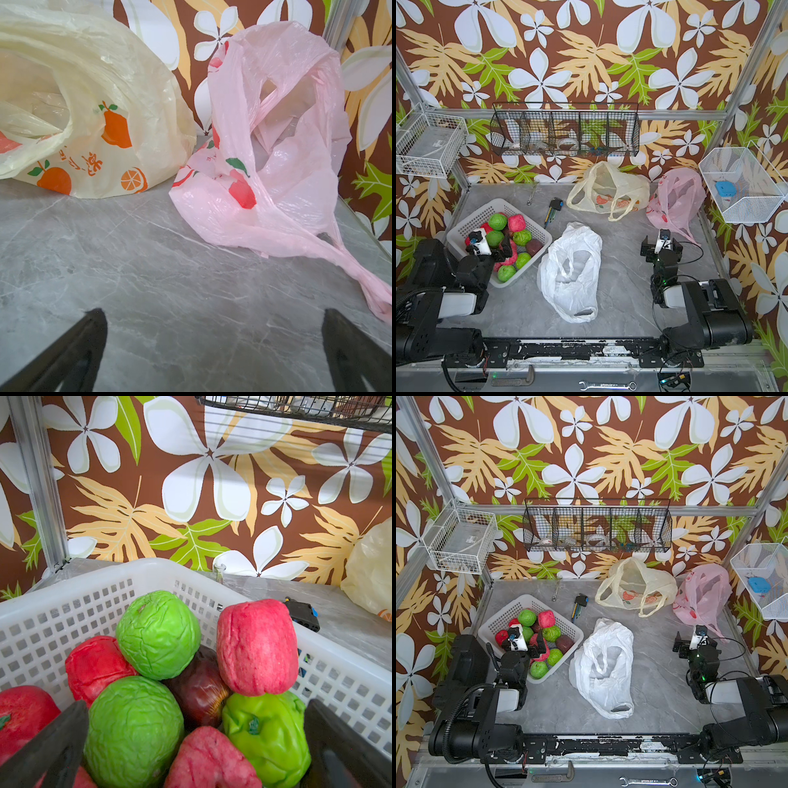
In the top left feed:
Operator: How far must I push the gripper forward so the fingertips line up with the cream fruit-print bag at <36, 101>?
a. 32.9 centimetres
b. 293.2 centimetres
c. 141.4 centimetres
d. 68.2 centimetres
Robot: a
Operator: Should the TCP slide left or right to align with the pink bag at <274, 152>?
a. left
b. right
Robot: b
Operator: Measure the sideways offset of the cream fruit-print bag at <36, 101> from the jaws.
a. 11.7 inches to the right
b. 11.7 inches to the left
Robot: b
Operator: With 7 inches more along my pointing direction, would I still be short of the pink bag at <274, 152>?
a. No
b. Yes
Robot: b
